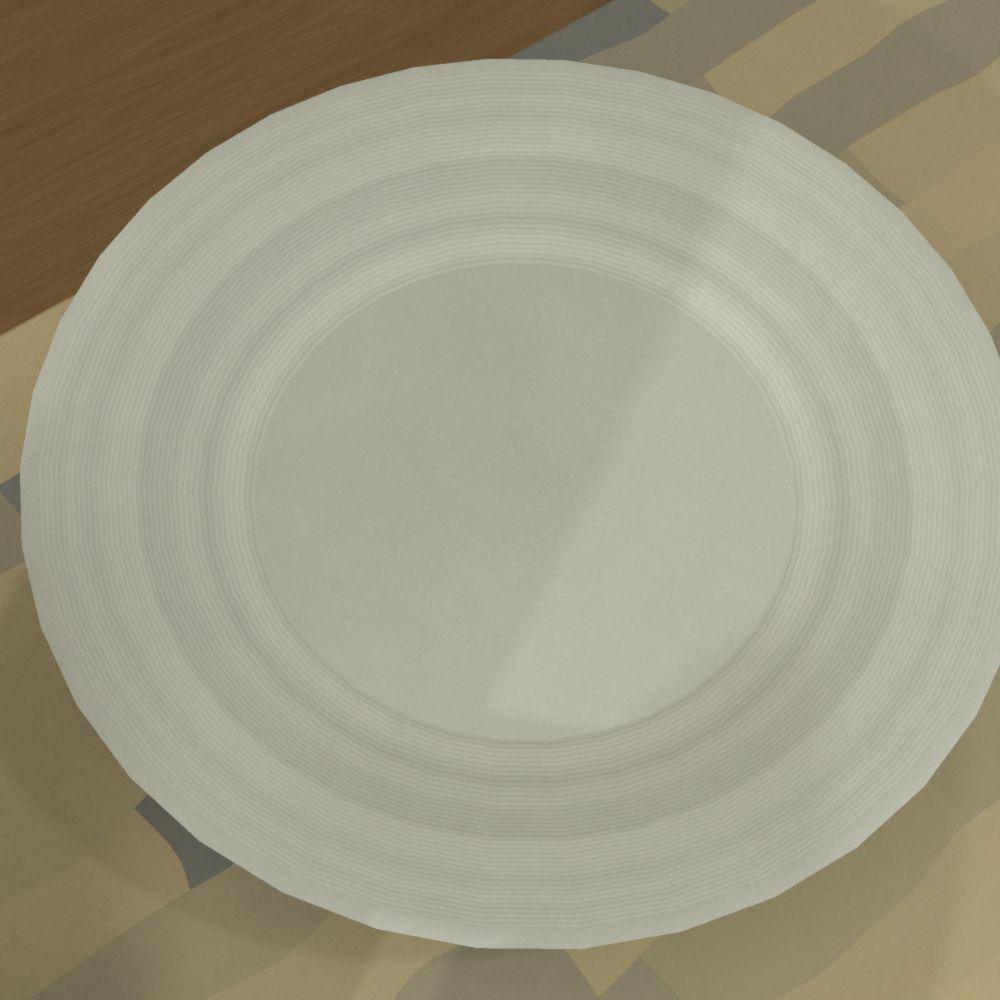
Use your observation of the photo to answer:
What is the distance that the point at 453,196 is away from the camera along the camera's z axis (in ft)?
1.02

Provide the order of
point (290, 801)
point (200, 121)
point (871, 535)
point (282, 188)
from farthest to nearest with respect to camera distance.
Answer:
point (200, 121) > point (282, 188) > point (871, 535) > point (290, 801)

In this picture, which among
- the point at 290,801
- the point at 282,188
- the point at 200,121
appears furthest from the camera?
the point at 200,121

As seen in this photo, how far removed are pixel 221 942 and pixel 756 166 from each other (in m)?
0.18

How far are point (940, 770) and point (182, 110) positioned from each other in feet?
4.65

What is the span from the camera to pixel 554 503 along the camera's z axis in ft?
0.94

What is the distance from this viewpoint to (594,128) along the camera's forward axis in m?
0.31

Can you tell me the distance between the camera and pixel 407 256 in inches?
12.16

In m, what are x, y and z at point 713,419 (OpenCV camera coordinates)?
(0.042, -0.016, 0.295)

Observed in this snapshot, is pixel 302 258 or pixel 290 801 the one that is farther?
pixel 302 258

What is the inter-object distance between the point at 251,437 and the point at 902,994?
15.5cm

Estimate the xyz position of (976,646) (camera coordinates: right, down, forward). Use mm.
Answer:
(82, 25, 255)

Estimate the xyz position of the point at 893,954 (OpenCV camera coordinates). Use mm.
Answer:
(67, 77, 252)

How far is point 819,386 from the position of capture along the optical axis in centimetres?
29.4

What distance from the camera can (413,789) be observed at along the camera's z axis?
0.25 m

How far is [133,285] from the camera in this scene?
28.8cm

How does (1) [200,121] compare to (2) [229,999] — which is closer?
(2) [229,999]

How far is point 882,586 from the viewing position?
27.0 cm

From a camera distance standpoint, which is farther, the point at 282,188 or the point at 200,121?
the point at 200,121

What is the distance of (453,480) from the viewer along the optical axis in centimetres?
28.7

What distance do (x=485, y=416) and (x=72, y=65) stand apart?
1423 mm

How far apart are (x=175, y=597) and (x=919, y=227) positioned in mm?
177

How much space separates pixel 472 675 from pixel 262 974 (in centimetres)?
6.2
